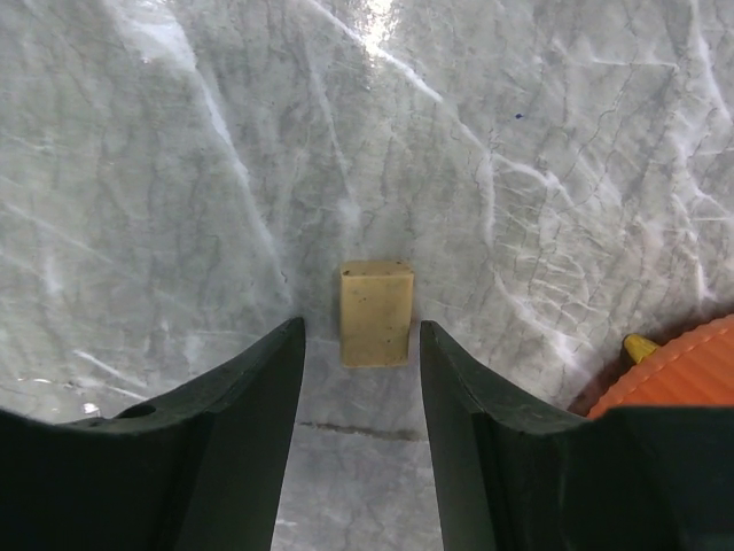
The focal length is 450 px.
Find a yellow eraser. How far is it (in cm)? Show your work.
Pixel: (375, 286)
Edge pixels: (377, 261), (377, 366)
Apparent size = 366 - 261 = 105 px
Physical size ≈ 3.4 cm
Distance from the camera = focal length * physical size / apparent size = 450 * 3.4 / 105 = 14.6 cm
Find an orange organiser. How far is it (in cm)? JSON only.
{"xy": [689, 372], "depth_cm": 14.0}
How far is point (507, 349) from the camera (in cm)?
16.6
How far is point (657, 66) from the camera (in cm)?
13.2
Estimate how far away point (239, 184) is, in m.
0.130
